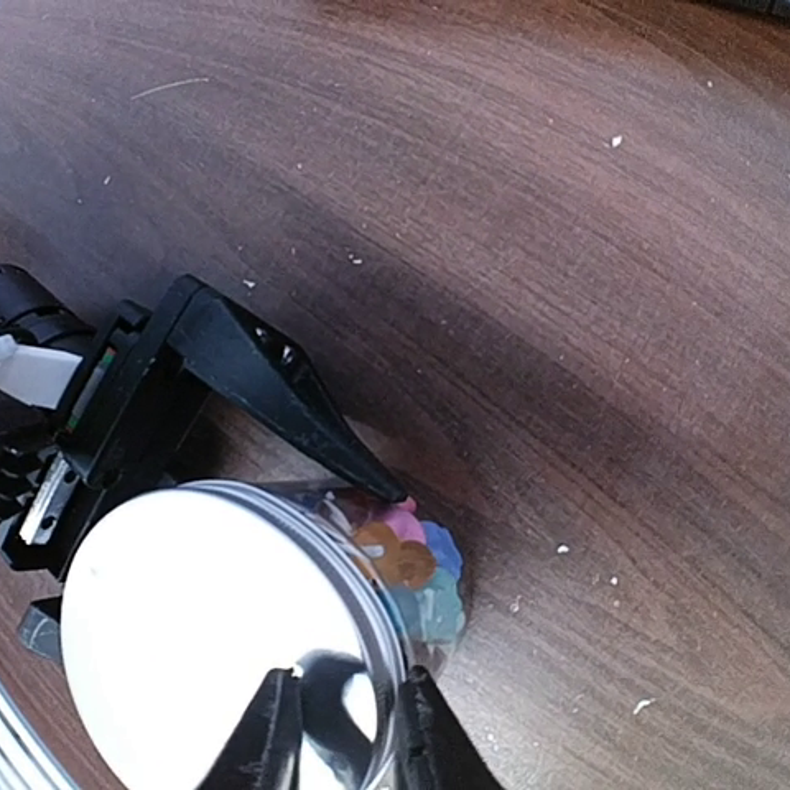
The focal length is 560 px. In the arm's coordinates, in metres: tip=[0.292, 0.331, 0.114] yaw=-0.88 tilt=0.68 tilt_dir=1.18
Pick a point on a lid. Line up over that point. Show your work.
Lid: pixel (193, 596)
Spot straight below the gripper: (347, 690)
Gap right in the image ~ -0.032 m
Gap up in the image ~ 0.016 m
Image right, in the arm's axes = (cos(yaw), sin(yaw)) = (cos(-0.88), sin(-0.88)) = (0.637, -0.771)
Image up, in the arm's axes = (-sin(yaw), cos(yaw)) = (0.771, 0.637)
Move = gap right * image right + gap up * image up = -0.032 * (0.637, -0.771) + 0.016 * (0.771, 0.637) = (-0.008, 0.035) m
Target = tip + move = (0.292, 0.331) + (-0.008, 0.035) = (0.284, 0.366) m
Distance to move = sqrt((-0.008)**2 + 0.035**2) = 0.036 m
Lined up before moving (within 0.02 m)? 0.036 >= 0.02, so no
